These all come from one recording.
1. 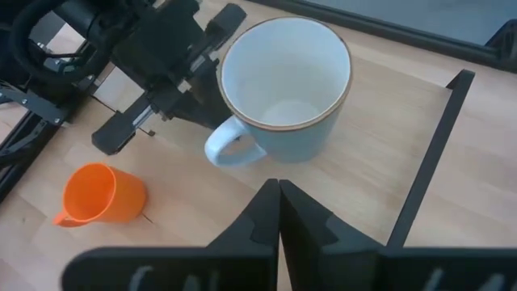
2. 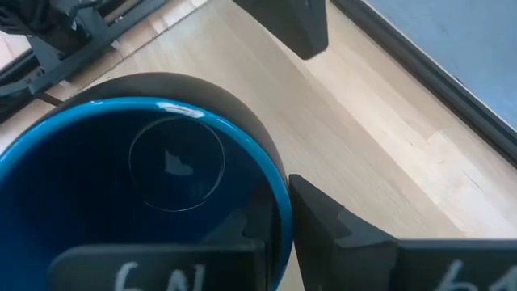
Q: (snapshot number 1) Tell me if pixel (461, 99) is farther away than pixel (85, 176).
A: no
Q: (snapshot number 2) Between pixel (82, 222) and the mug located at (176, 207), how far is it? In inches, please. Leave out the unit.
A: 2.0
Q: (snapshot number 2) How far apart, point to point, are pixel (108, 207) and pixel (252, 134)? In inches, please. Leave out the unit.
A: 4.1
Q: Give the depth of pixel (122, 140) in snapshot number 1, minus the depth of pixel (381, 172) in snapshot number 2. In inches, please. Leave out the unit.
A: 1.2
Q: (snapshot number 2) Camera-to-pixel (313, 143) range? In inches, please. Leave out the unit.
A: 8.1
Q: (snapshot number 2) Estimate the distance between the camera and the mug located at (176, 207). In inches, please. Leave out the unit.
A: 6.4
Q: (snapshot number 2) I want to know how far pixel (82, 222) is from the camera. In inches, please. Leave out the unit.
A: 4.9
